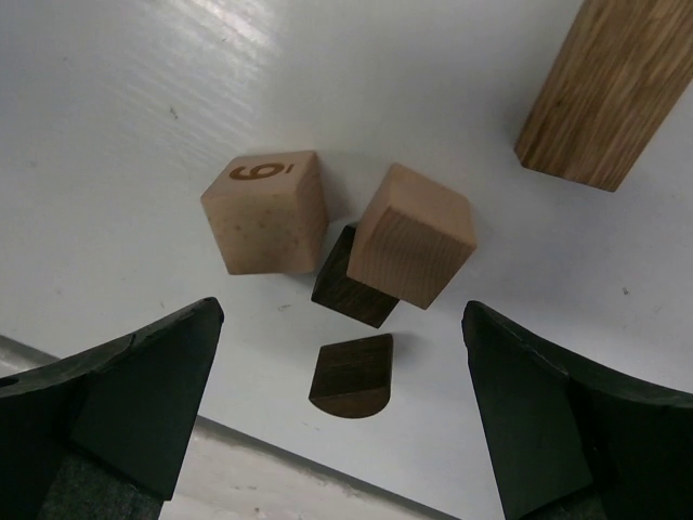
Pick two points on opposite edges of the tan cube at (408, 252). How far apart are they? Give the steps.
Actual size ≈ 4.1 cm
Edge pixels: (388, 294), (442, 185)
Apparent size = √((442 − 388)² + (294 − 185)²) = 122 px
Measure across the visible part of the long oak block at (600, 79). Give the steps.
Actual size ≈ 3.2 cm
Edge pixels: (556, 58), (668, 112)
Apparent size = √((668 − 556)² + (112 − 58)²) = 124 px
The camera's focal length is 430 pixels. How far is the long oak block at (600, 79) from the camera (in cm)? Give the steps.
Depth = focal length × actual size ÷ apparent size = 430 × 3.2 ÷ 124 = 11.1 cm
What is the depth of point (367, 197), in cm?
15.1
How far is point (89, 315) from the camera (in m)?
0.206
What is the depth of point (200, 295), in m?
0.189
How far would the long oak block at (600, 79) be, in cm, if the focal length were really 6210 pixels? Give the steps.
Depth = focal length × actual size ÷ apparent size = 6210 × 3.2 ÷ 124 = 160.3 cm
